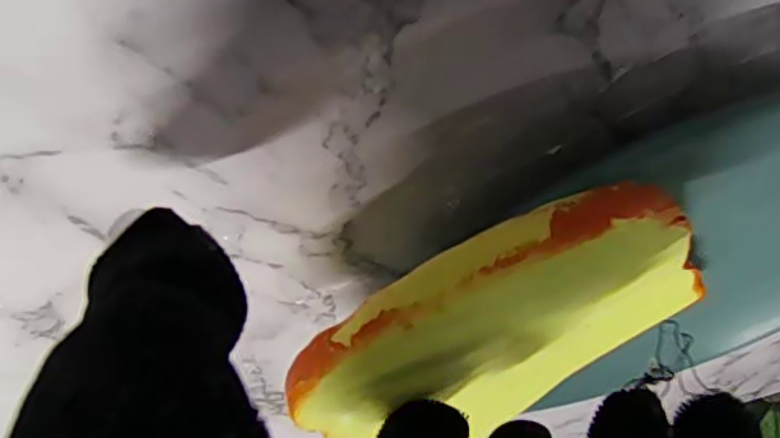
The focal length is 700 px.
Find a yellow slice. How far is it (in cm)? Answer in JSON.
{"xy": [530, 298], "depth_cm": 13.8}
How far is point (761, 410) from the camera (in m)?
0.805
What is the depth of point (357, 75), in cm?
11.9
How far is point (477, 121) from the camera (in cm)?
13.9
